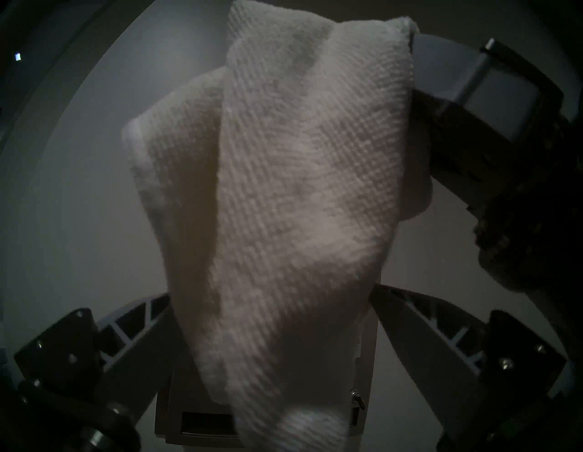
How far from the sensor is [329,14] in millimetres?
600

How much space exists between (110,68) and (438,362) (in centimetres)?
57.6

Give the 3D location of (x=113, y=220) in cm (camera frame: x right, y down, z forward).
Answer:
(-25.7, -1.0, 28.9)

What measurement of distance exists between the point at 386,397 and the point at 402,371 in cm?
6.4

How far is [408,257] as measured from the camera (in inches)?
19.76

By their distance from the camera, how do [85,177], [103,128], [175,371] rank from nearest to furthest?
[175,371], [85,177], [103,128]

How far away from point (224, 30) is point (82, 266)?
55.7 centimetres

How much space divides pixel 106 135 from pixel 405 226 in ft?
2.061

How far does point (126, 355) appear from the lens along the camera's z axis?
0.054 meters

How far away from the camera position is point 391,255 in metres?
0.480

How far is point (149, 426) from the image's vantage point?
23.7cm

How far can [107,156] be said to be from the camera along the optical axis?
0.984 ft

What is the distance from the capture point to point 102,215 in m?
0.284

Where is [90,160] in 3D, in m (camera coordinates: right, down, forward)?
(-0.310, -0.103, 0.288)

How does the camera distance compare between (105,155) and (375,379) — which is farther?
(375,379)

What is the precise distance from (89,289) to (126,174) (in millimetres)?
175

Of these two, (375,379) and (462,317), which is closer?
(462,317)

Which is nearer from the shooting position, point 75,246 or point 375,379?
point 75,246

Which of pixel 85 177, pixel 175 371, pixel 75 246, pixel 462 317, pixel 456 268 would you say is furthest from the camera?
pixel 456 268

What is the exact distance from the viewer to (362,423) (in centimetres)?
31.6

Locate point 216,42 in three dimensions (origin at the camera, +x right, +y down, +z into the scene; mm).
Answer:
(-163, -404, 420)

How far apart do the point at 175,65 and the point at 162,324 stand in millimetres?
492

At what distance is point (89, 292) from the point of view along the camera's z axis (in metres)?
0.257
